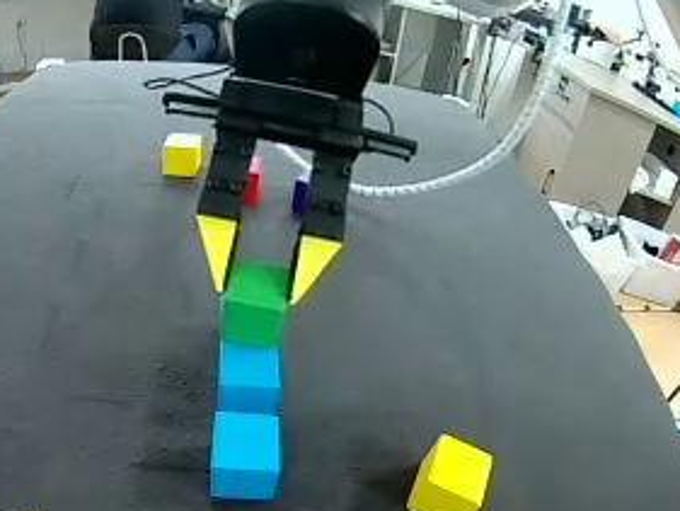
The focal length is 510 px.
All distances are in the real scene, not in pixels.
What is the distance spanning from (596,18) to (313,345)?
8.026ft

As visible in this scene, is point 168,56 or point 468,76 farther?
point 468,76

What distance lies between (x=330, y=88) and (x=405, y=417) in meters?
0.18

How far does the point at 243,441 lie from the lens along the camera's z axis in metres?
0.21

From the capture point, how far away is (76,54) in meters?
2.79

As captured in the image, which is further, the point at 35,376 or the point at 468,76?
the point at 468,76

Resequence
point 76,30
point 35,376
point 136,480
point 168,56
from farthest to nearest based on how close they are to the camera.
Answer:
point 76,30, point 168,56, point 35,376, point 136,480

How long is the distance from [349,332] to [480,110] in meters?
2.54

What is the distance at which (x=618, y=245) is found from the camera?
6.331 ft

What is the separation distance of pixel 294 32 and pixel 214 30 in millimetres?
2179

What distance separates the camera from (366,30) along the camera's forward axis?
0.689 ft

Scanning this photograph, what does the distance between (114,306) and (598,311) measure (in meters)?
0.40

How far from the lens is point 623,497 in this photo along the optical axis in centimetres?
26.6

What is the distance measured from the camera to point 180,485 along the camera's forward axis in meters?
0.21

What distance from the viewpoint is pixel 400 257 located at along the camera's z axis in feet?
1.34

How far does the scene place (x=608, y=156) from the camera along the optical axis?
1.91 meters

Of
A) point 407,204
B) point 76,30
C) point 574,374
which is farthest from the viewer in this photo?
point 76,30

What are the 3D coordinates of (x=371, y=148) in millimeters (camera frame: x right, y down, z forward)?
(18, -57, 272)

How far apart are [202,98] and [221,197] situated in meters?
0.06

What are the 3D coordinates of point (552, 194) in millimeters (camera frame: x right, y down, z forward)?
(902, -277, 2014)

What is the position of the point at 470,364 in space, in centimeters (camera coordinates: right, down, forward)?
(8.9, 6.9, 32.8)

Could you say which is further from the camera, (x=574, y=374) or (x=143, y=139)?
(x=143, y=139)

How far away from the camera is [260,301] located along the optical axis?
9.46 inches
